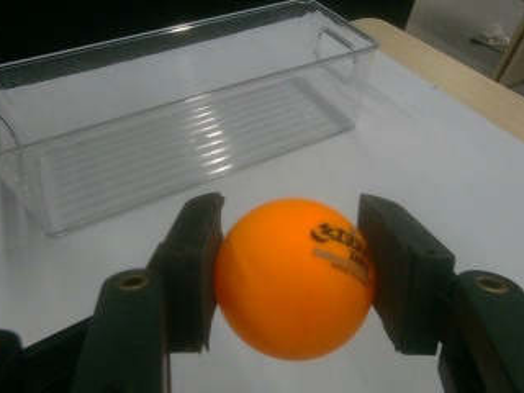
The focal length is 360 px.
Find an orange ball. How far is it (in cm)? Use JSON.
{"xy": [293, 274], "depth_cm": 7.2}
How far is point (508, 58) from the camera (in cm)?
142.7
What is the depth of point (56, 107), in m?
0.269
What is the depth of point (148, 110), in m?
0.204
